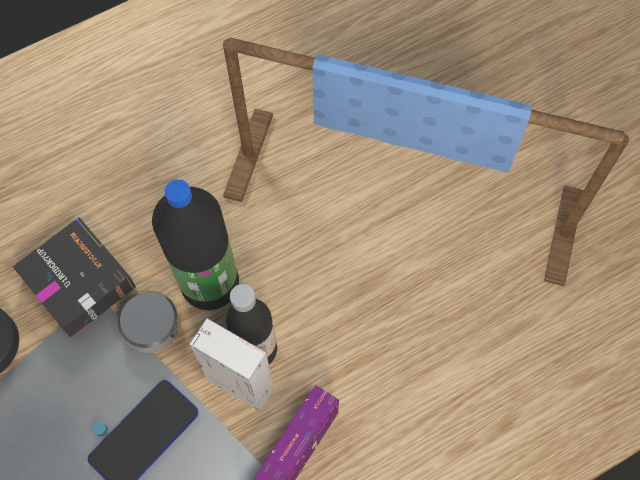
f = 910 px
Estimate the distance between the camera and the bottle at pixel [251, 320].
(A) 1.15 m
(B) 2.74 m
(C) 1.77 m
(A)
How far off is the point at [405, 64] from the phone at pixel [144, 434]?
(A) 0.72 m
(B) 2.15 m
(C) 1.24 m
(A)
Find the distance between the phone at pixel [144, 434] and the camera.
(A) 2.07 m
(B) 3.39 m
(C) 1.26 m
(C)
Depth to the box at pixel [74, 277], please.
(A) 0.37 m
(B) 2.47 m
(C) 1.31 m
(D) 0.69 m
(C)
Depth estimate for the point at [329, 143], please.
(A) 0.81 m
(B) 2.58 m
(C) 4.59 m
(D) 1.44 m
(D)
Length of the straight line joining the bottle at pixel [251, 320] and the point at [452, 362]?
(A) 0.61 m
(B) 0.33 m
(B)
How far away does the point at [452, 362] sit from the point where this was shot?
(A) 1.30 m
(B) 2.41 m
(A)
